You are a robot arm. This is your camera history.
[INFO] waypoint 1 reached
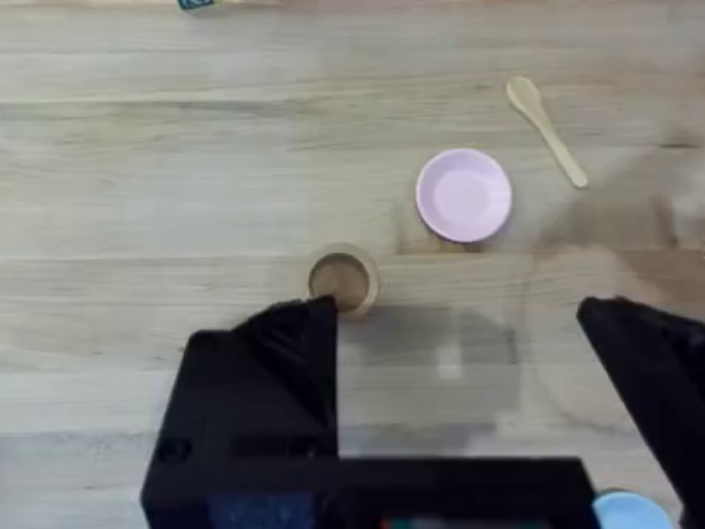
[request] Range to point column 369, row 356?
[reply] 433 mm
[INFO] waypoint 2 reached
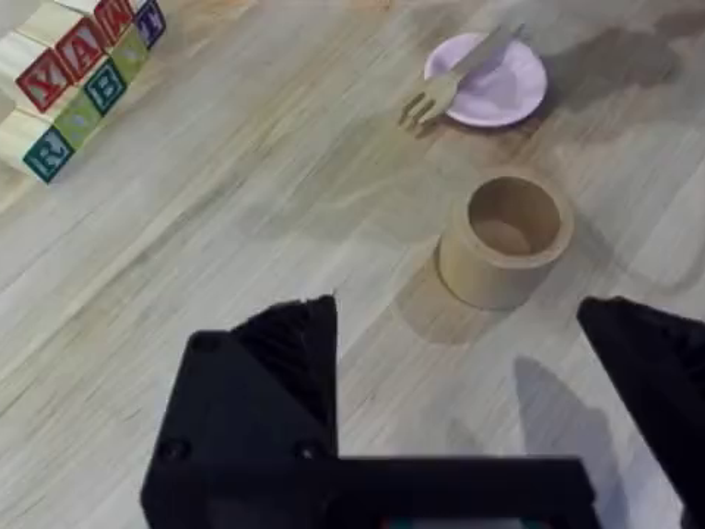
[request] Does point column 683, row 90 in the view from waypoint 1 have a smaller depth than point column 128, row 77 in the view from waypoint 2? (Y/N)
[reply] N
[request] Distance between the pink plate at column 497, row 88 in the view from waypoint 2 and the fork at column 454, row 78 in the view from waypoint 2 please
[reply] 33 mm
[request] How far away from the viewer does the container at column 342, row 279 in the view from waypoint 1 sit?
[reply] 419 mm
